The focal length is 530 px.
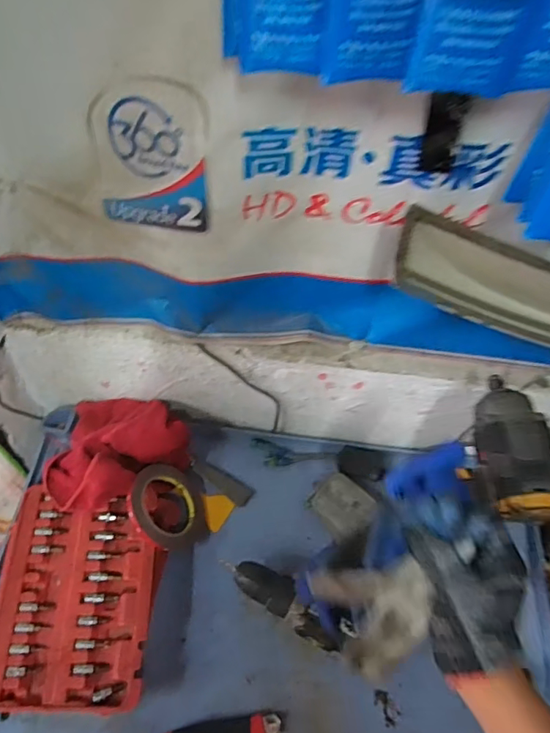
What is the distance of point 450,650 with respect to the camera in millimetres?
396

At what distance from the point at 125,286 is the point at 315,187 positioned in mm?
246

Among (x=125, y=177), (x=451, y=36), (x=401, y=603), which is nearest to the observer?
(x=451, y=36)

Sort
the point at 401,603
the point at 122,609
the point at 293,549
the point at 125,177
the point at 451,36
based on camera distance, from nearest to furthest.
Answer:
the point at 451,36 < the point at 401,603 < the point at 125,177 < the point at 122,609 < the point at 293,549

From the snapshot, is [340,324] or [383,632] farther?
[340,324]

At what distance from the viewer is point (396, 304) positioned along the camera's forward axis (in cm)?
60.0

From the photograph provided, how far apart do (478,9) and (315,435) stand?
1.765 feet

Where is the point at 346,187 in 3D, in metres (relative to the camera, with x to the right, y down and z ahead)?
(0.063, -0.162, 0.496)

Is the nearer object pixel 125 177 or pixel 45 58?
pixel 45 58

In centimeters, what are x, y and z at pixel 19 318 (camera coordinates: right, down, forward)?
(-31.5, -5.9, 62.8)

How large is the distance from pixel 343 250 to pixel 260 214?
94mm

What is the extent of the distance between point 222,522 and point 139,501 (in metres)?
0.12

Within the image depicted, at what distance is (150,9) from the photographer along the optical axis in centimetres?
39.7

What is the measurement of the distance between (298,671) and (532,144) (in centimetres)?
58.5

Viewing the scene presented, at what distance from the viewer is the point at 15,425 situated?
733 mm

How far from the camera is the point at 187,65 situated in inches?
16.50

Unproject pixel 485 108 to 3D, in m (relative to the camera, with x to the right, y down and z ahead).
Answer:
(0.159, -0.196, 0.429)

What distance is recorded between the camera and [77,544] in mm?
620

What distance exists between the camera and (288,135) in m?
0.46

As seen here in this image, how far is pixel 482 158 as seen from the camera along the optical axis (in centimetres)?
46.2

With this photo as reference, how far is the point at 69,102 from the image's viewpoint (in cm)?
45.9

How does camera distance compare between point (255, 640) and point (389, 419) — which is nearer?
point (255, 640)

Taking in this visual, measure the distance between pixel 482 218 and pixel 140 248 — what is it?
1.095ft
